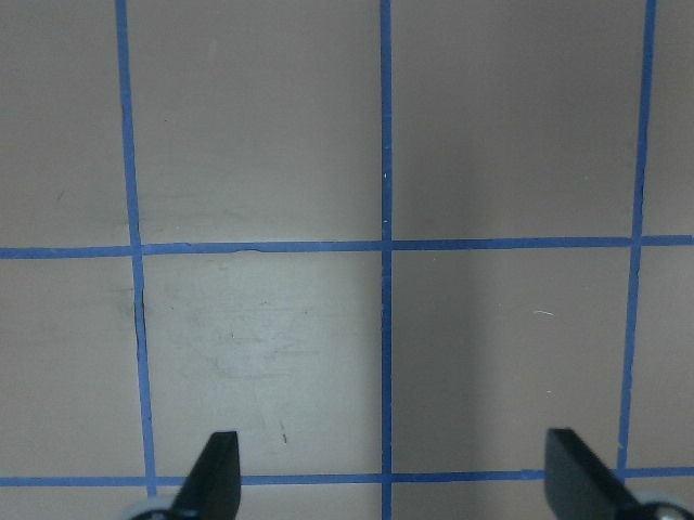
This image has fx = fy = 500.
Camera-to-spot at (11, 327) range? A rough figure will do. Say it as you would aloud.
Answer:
Four hundred ninety-three millimetres
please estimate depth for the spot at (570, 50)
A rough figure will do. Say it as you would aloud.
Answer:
Four hundred sixty-two millimetres
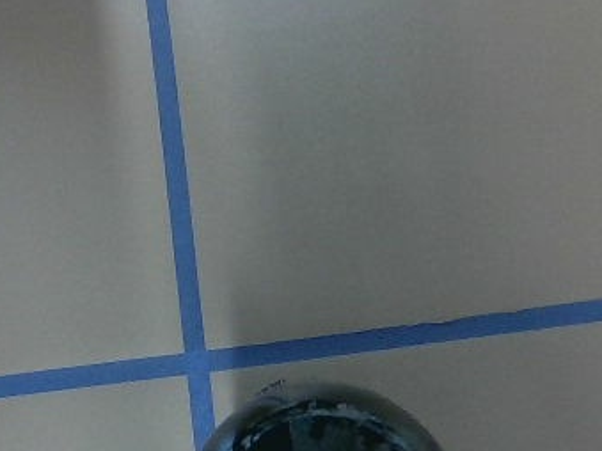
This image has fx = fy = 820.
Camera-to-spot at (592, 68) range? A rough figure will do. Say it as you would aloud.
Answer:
Three hundred ninety-two millimetres
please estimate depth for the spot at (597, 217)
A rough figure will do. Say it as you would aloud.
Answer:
Three hundred eighty-one millimetres
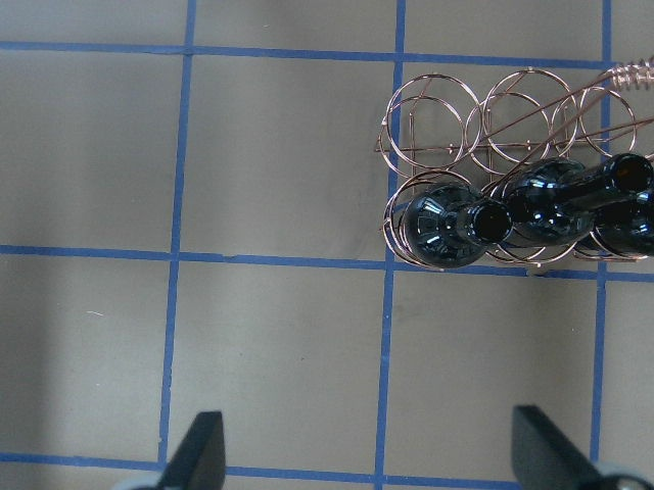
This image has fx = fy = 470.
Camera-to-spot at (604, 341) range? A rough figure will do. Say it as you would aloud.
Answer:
Five hundred twenty-nine millimetres
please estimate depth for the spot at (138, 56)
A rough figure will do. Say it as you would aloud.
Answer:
Five hundred forty-seven millimetres
